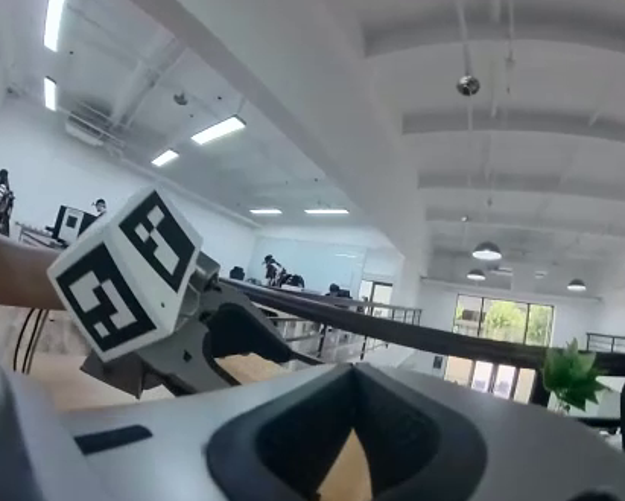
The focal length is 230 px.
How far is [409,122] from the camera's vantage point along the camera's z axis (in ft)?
9.393

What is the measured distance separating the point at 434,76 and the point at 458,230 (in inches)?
147.38

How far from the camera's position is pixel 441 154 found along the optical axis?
124.74 inches

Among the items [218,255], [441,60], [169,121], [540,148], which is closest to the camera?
[441,60]

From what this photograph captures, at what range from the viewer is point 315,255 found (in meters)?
5.676

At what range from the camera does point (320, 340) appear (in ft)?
7.345

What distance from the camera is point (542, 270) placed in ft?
12.643

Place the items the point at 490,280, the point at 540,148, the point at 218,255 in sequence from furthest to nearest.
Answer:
the point at 218,255
the point at 490,280
the point at 540,148

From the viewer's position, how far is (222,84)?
2890mm

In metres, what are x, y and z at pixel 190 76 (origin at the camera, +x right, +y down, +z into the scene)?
(-1.834, -2.460, 2.753)

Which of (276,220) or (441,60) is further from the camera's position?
(276,220)

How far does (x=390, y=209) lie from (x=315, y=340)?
2.117 metres

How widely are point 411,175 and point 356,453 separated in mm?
4229

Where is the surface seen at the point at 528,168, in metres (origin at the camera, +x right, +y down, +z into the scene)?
(3.415, -1.376, 2.609)

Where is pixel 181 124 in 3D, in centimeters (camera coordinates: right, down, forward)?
(-260.0, -241.3, 397.3)

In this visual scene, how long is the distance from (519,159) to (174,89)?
548.6cm

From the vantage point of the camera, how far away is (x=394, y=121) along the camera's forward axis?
9.314 ft

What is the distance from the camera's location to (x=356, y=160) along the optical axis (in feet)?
7.488

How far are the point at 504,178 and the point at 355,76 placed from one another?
3148 millimetres

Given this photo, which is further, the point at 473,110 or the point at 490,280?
the point at 490,280

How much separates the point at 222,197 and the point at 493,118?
603.2cm

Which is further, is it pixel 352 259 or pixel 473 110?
pixel 352 259

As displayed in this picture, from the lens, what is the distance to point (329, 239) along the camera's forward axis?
18.565 ft
